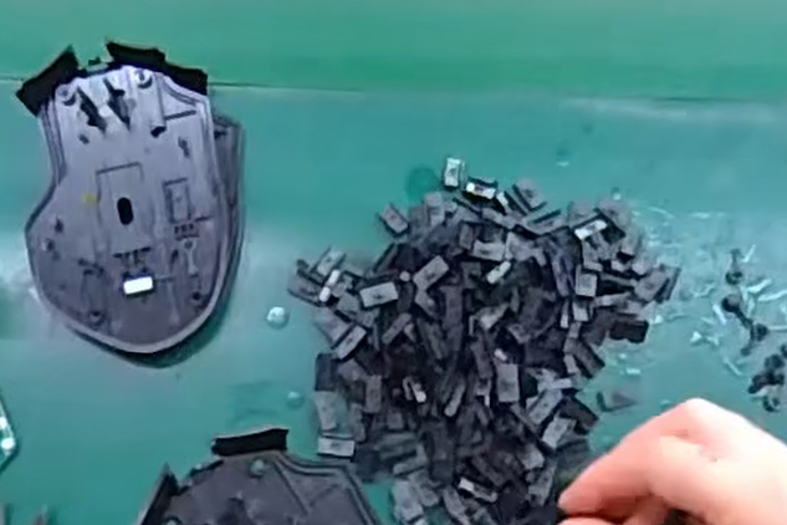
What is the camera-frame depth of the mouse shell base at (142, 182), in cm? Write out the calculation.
Edges: (128, 46), (128, 357)
Real size across the line of sight ≈ 12.2 cm
Size in the image = 357 - 46 = 311 px
Focal length ≈ 940 px
Depth = focal length * real size / size in the image = 940 * 12.2 / 311 = 36.9 cm
